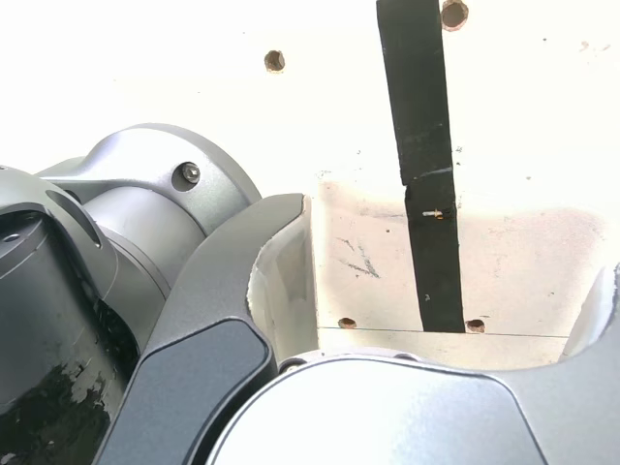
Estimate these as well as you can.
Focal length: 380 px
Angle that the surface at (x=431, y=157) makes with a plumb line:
90 deg
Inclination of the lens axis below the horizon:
54 deg
